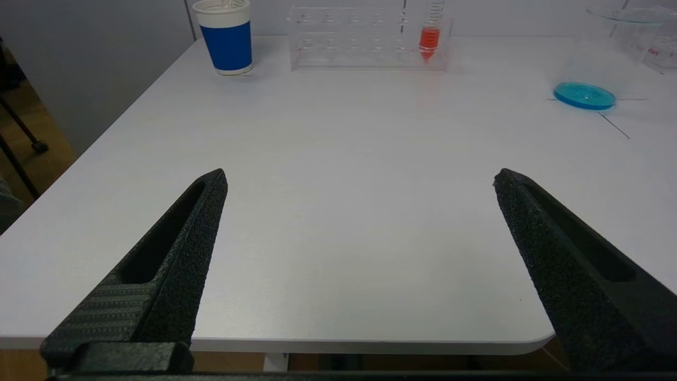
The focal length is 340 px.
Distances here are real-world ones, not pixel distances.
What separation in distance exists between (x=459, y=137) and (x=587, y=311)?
0.33m

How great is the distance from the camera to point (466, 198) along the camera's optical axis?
1.002ft

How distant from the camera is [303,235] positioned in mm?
274

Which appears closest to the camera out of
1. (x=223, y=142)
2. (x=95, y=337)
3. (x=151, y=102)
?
(x=95, y=337)

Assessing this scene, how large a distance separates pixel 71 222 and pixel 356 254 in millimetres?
243

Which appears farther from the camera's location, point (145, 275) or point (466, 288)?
point (466, 288)

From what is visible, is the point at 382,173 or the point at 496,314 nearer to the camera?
the point at 496,314

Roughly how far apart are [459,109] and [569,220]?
36.9cm

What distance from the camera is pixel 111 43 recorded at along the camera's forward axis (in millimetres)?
718

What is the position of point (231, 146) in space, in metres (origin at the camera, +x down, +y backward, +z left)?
(-0.045, -0.370, 0.113)

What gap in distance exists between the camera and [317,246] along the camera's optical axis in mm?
265

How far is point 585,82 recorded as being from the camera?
42.1 cm

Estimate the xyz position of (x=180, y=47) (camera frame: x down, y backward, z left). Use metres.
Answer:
(-0.296, -0.715, 0.326)

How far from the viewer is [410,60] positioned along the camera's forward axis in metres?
0.53

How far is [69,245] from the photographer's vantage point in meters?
0.27

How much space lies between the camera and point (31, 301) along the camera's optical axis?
0.23 m

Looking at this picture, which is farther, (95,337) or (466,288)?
(466,288)

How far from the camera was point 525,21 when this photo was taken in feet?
2.10

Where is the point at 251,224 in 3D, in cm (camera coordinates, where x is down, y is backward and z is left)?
(3.0, -28.4, 6.9)

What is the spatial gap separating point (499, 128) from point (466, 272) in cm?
22.0

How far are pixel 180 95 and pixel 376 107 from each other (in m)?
0.27

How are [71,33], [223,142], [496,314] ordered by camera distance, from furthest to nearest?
[71,33] > [223,142] > [496,314]
